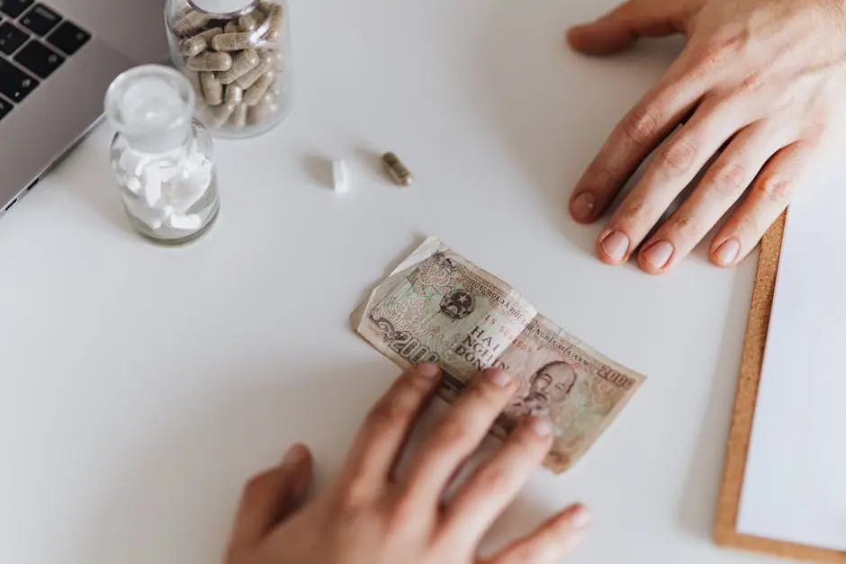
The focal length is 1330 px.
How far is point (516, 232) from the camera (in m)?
0.685
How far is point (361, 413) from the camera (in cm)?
63.4
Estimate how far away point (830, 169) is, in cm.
70.8
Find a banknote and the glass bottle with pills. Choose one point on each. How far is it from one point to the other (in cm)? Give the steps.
Banknote: pixel (495, 337), depth ≈ 65.1 cm
Glass bottle with pills: pixel (161, 155), depth ≈ 64.1 cm
Gap across the image ≈ 18.4 cm
Depth gap = 65.1 − 64.1 = 1.0 cm
Total distance = √(gap across the image² + depth gap²) = √(18.4² + 1.0²) = 18.4 cm
